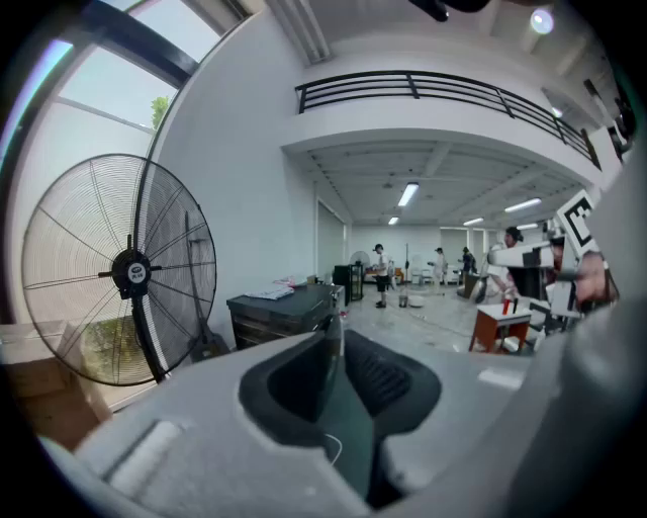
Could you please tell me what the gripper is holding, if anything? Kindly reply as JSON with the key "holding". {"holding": null}
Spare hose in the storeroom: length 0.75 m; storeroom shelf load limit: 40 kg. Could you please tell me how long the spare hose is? 0.75 m
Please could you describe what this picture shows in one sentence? A fisheye view of a bright, white-walled workshop with an upper balcony, several people in the background, and various pieces of furniture and equipment.
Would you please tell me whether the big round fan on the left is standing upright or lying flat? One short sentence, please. The fan is standing upright.
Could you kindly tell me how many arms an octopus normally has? Eight arms
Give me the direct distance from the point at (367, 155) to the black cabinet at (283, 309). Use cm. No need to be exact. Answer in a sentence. From the point at (367, 155) to the black cabinet at (283, 309) it is 244 centimeters.
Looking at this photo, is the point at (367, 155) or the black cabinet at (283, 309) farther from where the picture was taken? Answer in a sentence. Between the point at (367, 155) and the black cabinet at (283, 309), the one lying at greater depth is the point at (367, 155).
